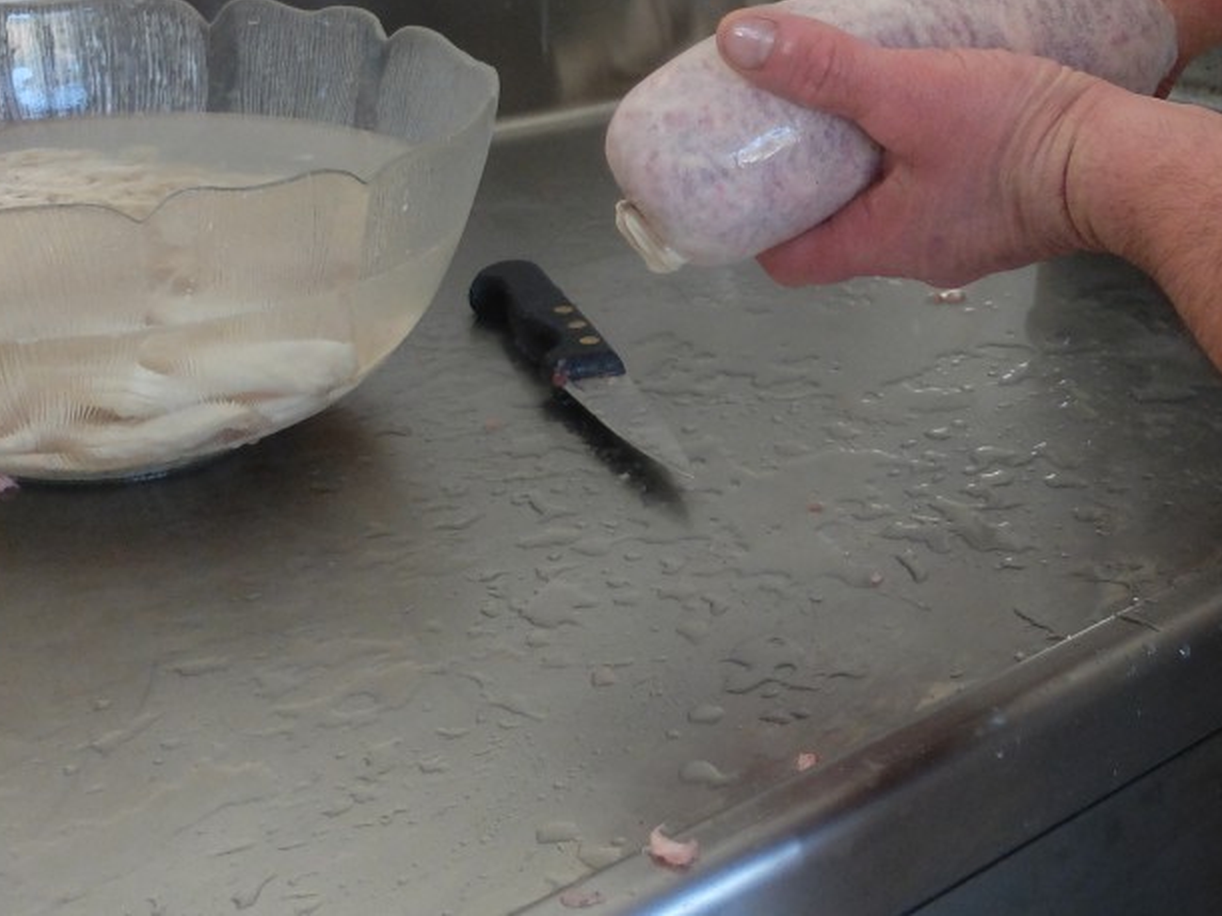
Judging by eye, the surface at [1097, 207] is 35.9 inches from the camera.
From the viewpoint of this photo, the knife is 40.7 inches away.
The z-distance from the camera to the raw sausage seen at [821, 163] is 36.3 inches.
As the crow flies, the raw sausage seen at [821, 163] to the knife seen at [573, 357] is 6.7 inches.
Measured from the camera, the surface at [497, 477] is 38.6 inches away.
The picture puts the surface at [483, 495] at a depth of 38.1 inches.
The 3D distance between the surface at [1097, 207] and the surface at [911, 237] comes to 3.1 inches.
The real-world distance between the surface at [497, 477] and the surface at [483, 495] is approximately 0.6 inches.
